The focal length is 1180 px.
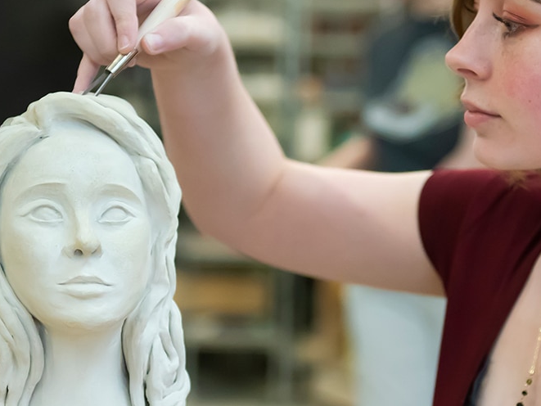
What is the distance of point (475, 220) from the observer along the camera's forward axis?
4.61 feet

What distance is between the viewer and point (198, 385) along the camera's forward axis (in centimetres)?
639

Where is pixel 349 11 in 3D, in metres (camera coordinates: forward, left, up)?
(6.26, -0.42, 1.01)

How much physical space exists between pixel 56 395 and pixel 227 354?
5778 millimetres

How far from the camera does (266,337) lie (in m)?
6.00

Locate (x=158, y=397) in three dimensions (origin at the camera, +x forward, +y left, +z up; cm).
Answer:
(110, 10, -18)

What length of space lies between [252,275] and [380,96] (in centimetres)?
340

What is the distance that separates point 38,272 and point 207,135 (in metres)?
0.36

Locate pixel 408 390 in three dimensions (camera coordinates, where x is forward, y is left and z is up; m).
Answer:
(2.52, -0.30, -0.40)

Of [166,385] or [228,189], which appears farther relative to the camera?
[228,189]

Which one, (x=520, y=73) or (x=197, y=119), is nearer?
(x=520, y=73)

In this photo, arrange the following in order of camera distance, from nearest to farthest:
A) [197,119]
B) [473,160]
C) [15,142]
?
[15,142]
[197,119]
[473,160]

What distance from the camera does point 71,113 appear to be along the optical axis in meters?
1.10

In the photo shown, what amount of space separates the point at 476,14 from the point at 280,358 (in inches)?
193

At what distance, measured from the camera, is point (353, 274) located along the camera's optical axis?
148 centimetres

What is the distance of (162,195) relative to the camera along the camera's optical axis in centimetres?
110

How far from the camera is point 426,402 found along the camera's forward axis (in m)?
2.53

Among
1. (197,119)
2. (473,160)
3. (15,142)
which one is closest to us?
(15,142)

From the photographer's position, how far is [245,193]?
1.40m

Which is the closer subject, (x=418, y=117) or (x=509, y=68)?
(x=509, y=68)

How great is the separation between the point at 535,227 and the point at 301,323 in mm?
5370

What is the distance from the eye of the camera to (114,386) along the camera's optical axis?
111 cm

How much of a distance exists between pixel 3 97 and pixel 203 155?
5.99 m
